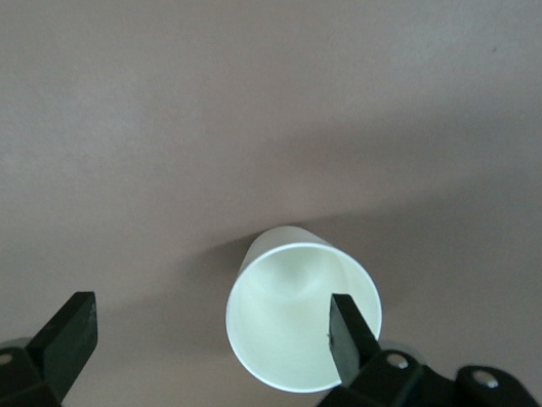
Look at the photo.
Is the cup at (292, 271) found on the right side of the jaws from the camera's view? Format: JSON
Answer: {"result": true}
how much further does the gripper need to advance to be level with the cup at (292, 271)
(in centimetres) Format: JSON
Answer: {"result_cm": 11.1}
